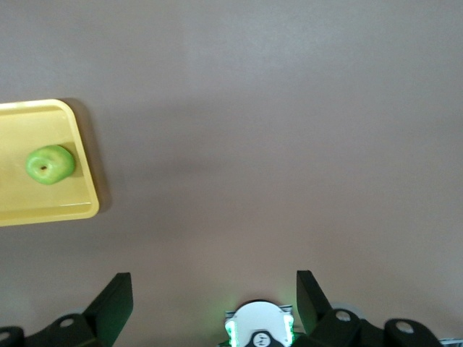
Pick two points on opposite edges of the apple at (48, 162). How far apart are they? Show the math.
Physical size ≈ 7.2 cm
Opposite edges: (41, 147), (58, 181)
Size in the image = √((58 − 41)² + (181 − 147)²) = 38 px
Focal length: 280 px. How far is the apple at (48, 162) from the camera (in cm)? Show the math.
Distance = focal length × physical size ÷ size in the image = 280 × 7.2 ÷ 38 = 53.1 cm
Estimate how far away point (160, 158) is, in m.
0.62
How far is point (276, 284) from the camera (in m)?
0.74
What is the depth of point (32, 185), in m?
0.63
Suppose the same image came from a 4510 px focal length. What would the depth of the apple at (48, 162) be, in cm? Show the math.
Distance = focal length × physical size ÷ size in the image = 4510 × 7.2 ÷ 38 = 854.5 cm
